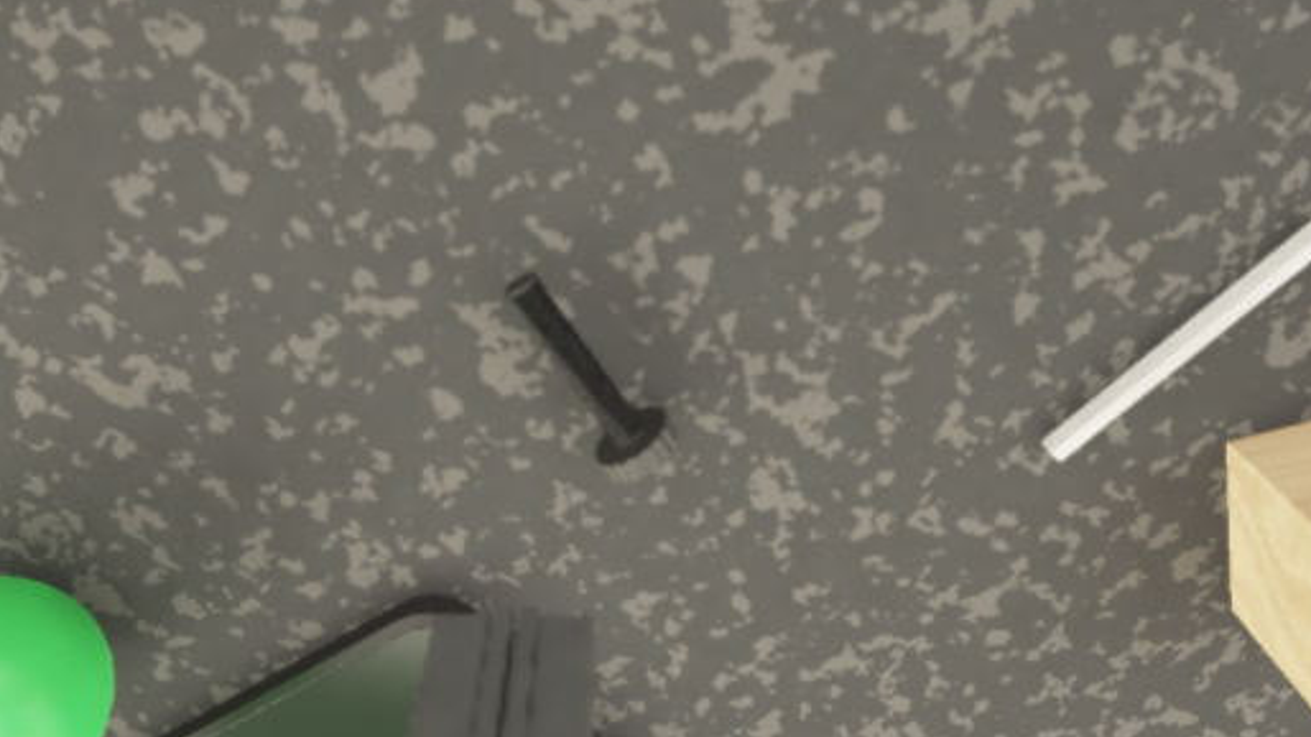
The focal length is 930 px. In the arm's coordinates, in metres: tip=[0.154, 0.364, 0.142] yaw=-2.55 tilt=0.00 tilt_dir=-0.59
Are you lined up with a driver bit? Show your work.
Driver bit: pixel (1189, 335)
Going straight down, the gripper lands at: (547, 401)
Error right in the picture ≈ 0.105 m
Error up in the picture ≈ 0.017 m
Picture right, in the arm's axes = (cos(yaw), sin(yaw)) = (cos(-2.55), sin(-2.55)) = (-0.830, -0.558)
Picture up, in the arm's axes = (-sin(yaw), cos(yaw)) = (0.558, -0.830)
Move = error right × picture right + error up × picture up = 0.105 × (-0.830, -0.558) + 0.017 × (0.558, -0.830) = (-0.078, -0.073) m
Target = tip + move = (0.154, 0.364) + (-0.078, -0.073) = (0.076, 0.291) m
Distance to move = √((-0.078)² + (-0.073)²) = 0.107 m
Lined up (within 0.02 m)? 0.107 ≥ 0.02, so no
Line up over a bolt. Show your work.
Bolt: pixel (628, 432)
Going straight down, the gripper lands at: (547, 401)
Error right in the picture ≈ 0.014 m
Error up in the picture ≈ 0.000 m
Picture right, in the arm's axes = (cos(yaw), sin(yaw)) = (cos(-2.55), sin(-2.55)) = (-0.830, -0.558)
Picture up, in the arm's axes = (-sin(yaw), cos(yaw)) = (0.558, -0.830)
Move = error right × picture right + error up × picture up = 0.014 × (-0.830, -0.558) + 0.000 × (0.558, -0.830) = (-0.012, -0.008) m
Target = tip + move = (0.154, 0.364) + (-0.012, -0.008) = (0.142, 0.356) m
Distance to move = √((-0.012)² + (-0.008)²) = 0.014 m
Lined up before the move (within 0.02 m)? 0.014 < 0.02, so yes
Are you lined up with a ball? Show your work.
Ball: pixel (1, 705)
Going straight down, the gripper lands at: (547, 401)
Error right in the picture ≈ -0.084 m
Error up in the picture ≈ -0.037 m
Picture right, in the arm's axes = (cos(yaw), sin(yaw)) = (cos(-2.55), sin(-2.55)) = (-0.830, -0.558)
Picture up, in the arm's axes = (-sin(yaw), cos(yaw)) = (0.558, -0.830)
Move = error right × picture right + error up × picture up = -0.084 × (-0.830, -0.558) + (-0.037) × (0.558, -0.830) = (0.049, 0.078) m
Target = tip + move = (0.154, 0.364) + (0.049, 0.078) = (0.203, 0.442) m
Distance to move = √(0.049² + 0.078²) = 0.092 m
Lined up (within 0.02 m)? 0.092 ≥ 0.02, so no
